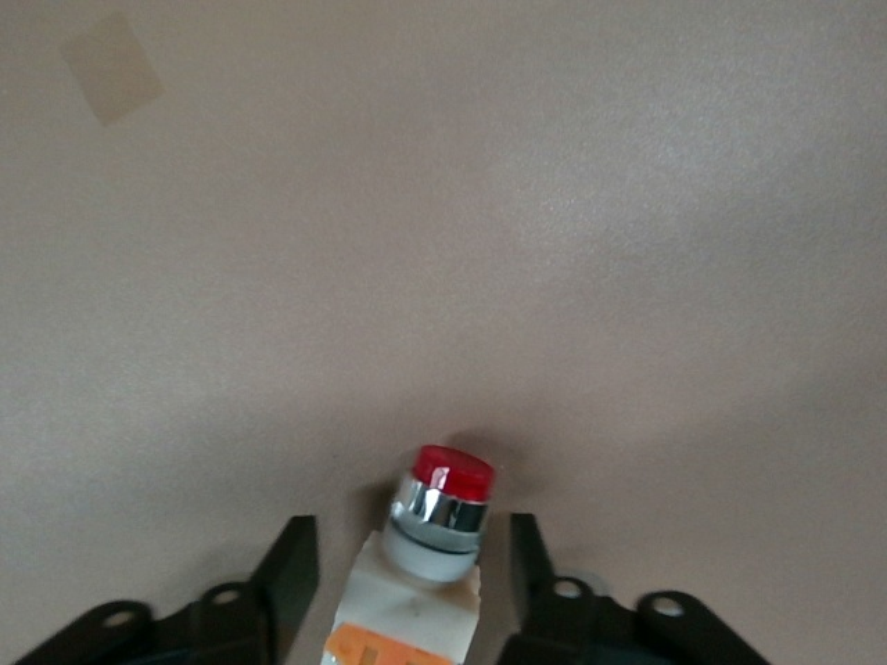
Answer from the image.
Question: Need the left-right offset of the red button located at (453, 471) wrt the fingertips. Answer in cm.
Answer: right: 1.2 cm

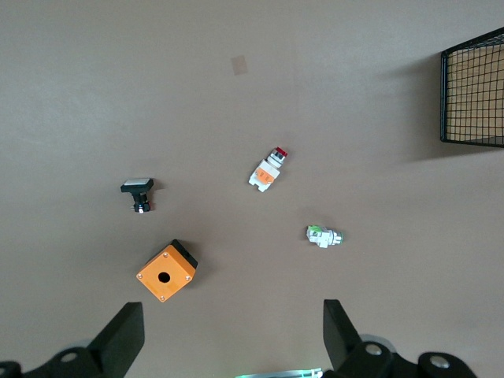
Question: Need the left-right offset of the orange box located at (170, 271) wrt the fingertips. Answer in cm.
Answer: left: 14.0 cm

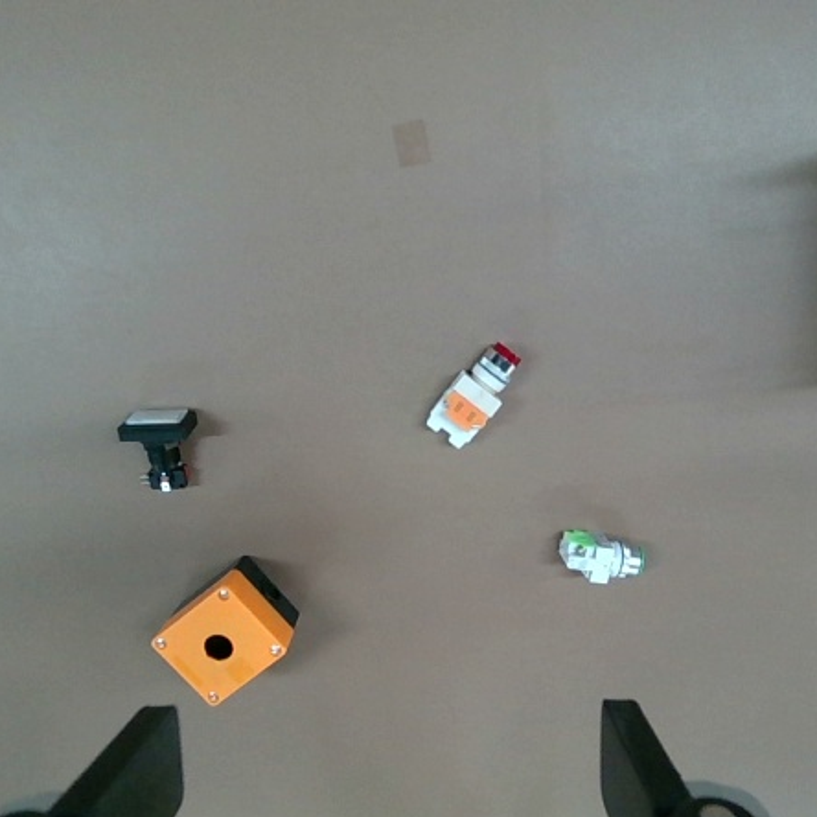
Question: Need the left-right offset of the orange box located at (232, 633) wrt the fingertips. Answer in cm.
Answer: left: 14.5 cm

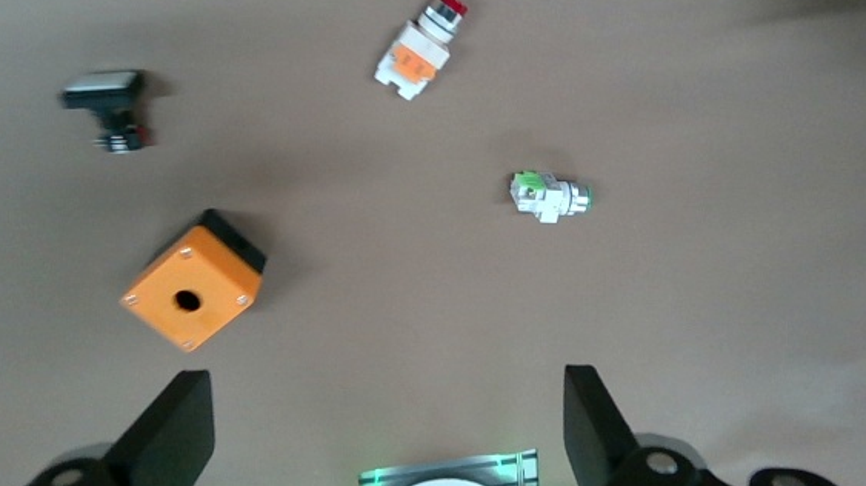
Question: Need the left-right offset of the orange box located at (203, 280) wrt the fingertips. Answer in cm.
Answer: left: 16.4 cm

